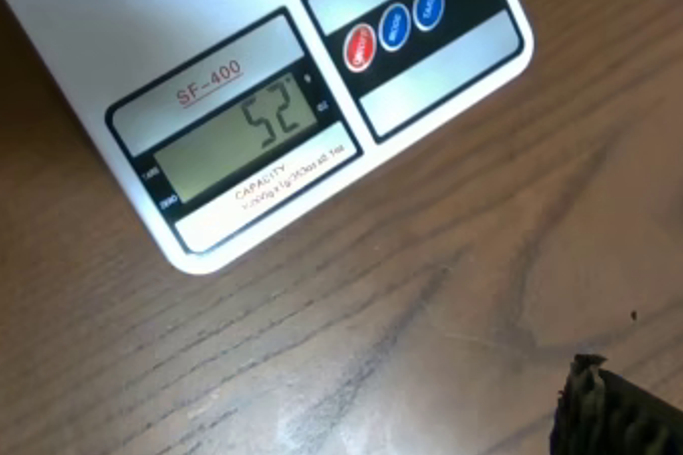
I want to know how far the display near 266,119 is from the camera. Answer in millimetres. 212 millimetres.
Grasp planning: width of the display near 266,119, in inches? 0.7 inches.
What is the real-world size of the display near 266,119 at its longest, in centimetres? 5.2 centimetres.
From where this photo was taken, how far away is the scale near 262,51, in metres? 0.210 metres.
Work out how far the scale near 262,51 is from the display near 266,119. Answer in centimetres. 2.2 centimetres.
